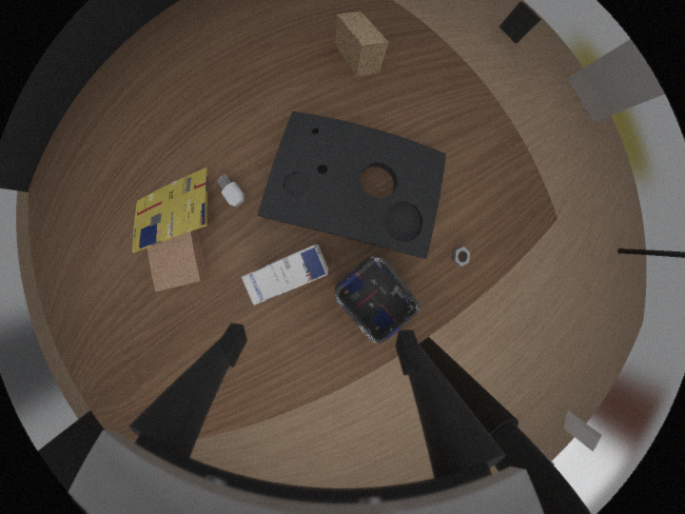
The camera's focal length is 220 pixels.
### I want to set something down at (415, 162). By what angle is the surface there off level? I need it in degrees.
0°

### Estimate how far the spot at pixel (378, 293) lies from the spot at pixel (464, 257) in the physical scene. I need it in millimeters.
107 mm

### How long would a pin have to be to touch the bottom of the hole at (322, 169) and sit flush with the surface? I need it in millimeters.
12 mm

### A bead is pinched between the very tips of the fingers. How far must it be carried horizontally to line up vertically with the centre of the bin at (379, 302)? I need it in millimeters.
50 mm

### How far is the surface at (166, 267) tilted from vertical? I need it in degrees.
90°

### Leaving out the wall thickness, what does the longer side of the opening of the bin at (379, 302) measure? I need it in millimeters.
63 mm

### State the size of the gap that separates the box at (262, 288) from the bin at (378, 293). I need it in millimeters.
17 mm

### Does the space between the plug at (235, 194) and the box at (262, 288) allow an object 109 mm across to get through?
No

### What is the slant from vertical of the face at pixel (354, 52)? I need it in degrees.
0°

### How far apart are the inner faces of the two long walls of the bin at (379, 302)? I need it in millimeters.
52 mm

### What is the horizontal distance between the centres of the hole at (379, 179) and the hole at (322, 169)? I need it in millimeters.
56 mm

